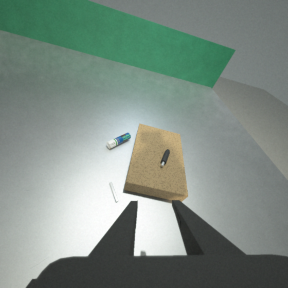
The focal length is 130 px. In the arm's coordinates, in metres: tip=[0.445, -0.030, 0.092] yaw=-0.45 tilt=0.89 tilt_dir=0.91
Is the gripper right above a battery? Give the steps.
Battery: pixel (118, 140)
Going straight down, the gripper lands at: (134, 228)
Offset right in the image: about -0.050 m
Offset up in the image: about 0.180 m
Image right, in the arm's axes = (cos(yaw), sin(yaw)) = (cos(-0.45), sin(-0.45)) = (0.900, -0.435)
Image up, in the arm's axes = (-sin(yaw), cos(yaw)) = (0.435, 0.900)
Move = offset right * image right + offset up * image up = -0.050 * (0.900, -0.435) + 0.180 * (0.435, 0.900) = (0.033, 0.184) m
Target = tip + move = (0.445, -0.030) + (0.033, 0.184) = (0.478, 0.154) m
Length of the move = sqrt(0.033^2 + 0.184^2) = 0.187 m
Lined up (within 0.02 m)? 0.187 >= 0.02, so no
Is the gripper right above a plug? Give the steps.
Plug: pixel (165, 157)
Going straight down, the gripper lands at: (134, 228)
Offset right in the image: about 0.054 m
Offset up in the image: about 0.124 m
Image right, in the arm's axes = (cos(yaw), sin(yaw)) = (cos(-0.45), sin(-0.45)) = (0.900, -0.435)
Image up, in the arm's axes = (-sin(yaw), cos(yaw)) = (0.435, 0.900)
Move = offset right * image right + offset up * image up = 0.054 * (0.900, -0.435) + 0.124 * (0.435, 0.900) = (0.103, 0.088) m
Target = tip + move = (0.445, -0.030) + (0.103, 0.088) = (0.548, 0.058) m
Length of the move = sqrt(0.103^2 + 0.088^2) = 0.135 m
Lined up (within 0.02 m)? 0.135 >= 0.02, so no
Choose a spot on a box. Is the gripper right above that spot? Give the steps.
Box: pixel (151, 168)
Going straight down, the gripper lands at: (134, 228)
Offset right in the image: about 0.024 m
Offset up in the image: about 0.099 m
Image right, in the arm's axes = (cos(yaw), sin(yaw)) = (cos(-0.45), sin(-0.45)) = (0.900, -0.435)
Image up, in the arm's axes = (-sin(yaw), cos(yaw)) = (0.435, 0.900)
Move = offset right * image right + offset up * image up = 0.024 * (0.900, -0.435) + 0.099 * (0.435, 0.900) = (0.065, 0.079) m
Target = tip + move = (0.445, -0.030) + (0.065, 0.079) = (0.510, 0.049) m
Length of the move = sqrt(0.065^2 + 0.079^2) = 0.102 m
Lined up (within 0.02 m)? 0.102 >= 0.02, so no
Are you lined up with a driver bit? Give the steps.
Driver bit: pixel (113, 192)
Going straight down, the gripper lands at: (134, 228)
Offset right in the image: about -0.042 m
Offset up in the image: about 0.055 m
Image right, in the arm's axes = (cos(yaw), sin(yaw)) = (cos(-0.45), sin(-0.45)) = (0.900, -0.435)
Image up, in the arm's axes = (-sin(yaw), cos(yaw)) = (0.435, 0.900)
Move = offset right * image right + offset up * image up = -0.042 * (0.900, -0.435) + 0.055 * (0.435, 0.900) = (-0.014, 0.068) m
Target = tip + move = (0.445, -0.030) + (-0.014, 0.068) = (0.431, 0.038) m
Length of the move = sqrt((-0.014)^2 + 0.068^2) = 0.069 m
Lined up (within 0.02 m)? 0.069 >= 0.02, so no
